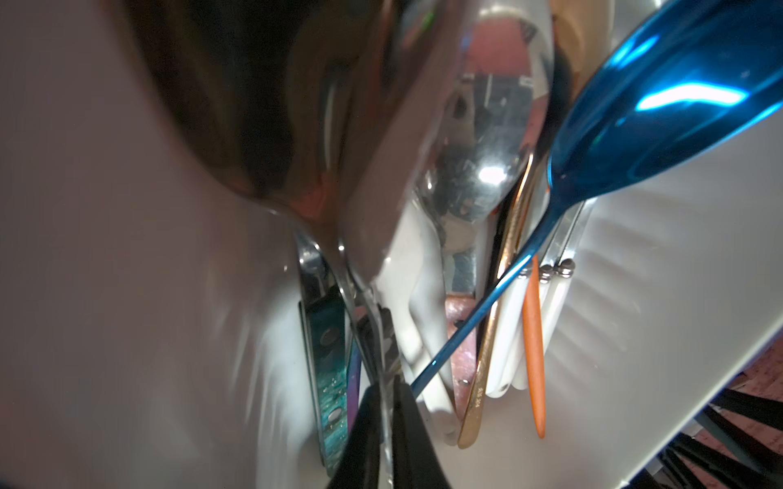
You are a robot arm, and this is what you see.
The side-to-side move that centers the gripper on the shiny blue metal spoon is 6.6 cm to the right.
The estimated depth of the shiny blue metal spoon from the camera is 6.0 cm.
